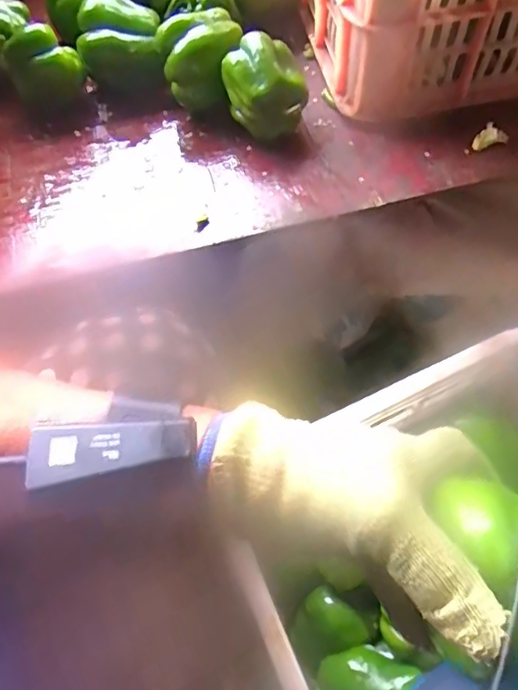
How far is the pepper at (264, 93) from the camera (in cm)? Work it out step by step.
Endpoints: (261, 31), (261, 141)
Real size ≈ 10.9 cm
Apparent size = 141 - 31 = 110 px
Focal length ≈ 530 px
Distance = focal length × real size / apparent size = 530 × 10.9 / 110 = 52.5 cm
